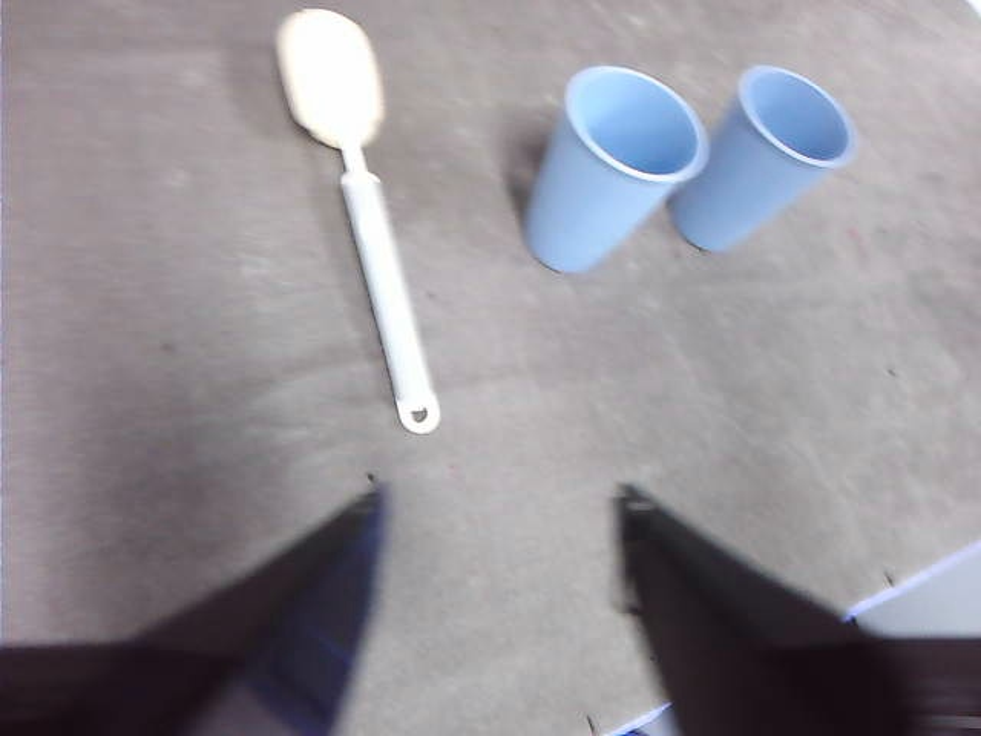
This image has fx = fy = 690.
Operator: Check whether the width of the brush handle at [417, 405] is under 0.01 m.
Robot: no
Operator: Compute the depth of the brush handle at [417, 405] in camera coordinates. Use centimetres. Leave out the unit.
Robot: 37.5
